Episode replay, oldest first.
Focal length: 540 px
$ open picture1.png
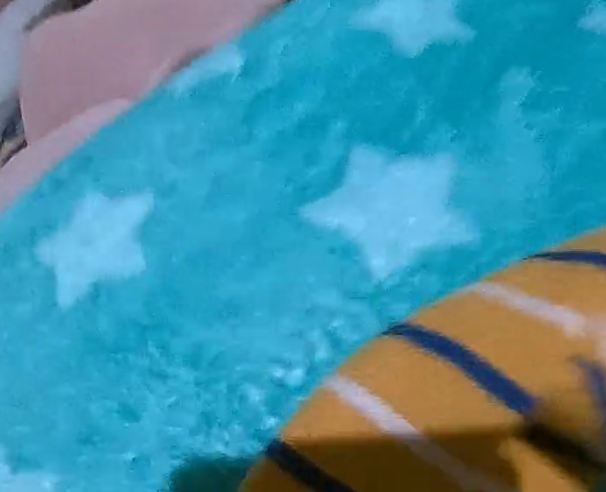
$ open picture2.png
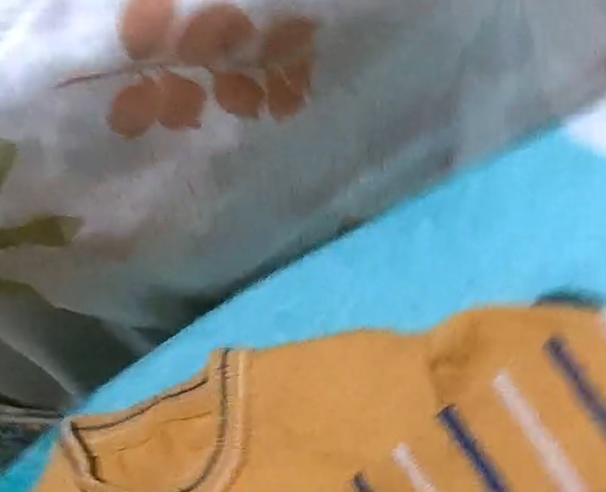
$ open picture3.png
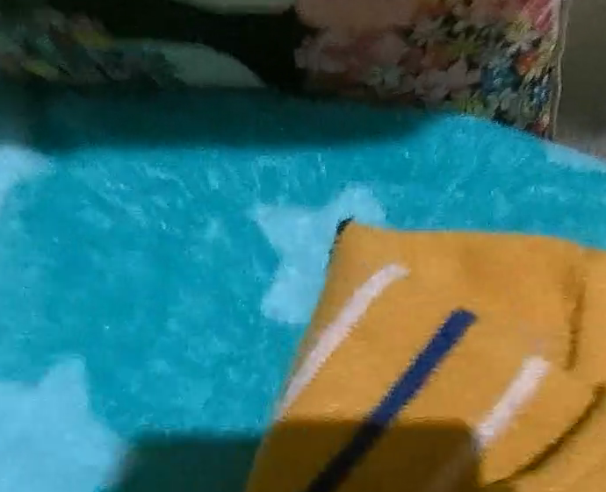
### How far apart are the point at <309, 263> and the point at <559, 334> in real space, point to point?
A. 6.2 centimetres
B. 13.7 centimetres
A. 6.2 centimetres

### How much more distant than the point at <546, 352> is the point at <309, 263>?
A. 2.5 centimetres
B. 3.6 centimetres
A. 2.5 centimetres

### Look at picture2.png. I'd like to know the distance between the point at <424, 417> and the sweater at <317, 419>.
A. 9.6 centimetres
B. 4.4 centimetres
B. 4.4 centimetres

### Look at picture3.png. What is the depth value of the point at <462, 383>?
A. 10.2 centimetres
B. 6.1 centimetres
A. 10.2 centimetres

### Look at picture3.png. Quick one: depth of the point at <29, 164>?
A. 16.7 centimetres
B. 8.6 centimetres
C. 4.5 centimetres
A. 16.7 centimetres

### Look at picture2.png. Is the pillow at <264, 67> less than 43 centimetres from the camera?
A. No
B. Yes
B. Yes

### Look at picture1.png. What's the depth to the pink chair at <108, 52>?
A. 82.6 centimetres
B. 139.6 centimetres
A. 82.6 centimetres

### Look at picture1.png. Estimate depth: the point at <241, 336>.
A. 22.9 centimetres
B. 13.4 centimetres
B. 13.4 centimetres

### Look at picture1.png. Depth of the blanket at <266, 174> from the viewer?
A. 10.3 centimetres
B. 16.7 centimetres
B. 16.7 centimetres

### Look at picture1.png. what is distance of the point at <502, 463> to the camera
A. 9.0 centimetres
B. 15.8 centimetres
A. 9.0 centimetres

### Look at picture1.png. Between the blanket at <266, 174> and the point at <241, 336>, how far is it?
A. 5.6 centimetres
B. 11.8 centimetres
A. 5.6 centimetres

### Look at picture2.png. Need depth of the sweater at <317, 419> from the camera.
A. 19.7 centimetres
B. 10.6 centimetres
A. 19.7 centimetres

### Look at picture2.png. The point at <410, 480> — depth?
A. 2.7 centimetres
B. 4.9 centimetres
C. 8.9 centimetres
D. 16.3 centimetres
D. 16.3 centimetres

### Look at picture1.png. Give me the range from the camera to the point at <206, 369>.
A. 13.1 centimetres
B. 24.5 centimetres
A. 13.1 centimetres

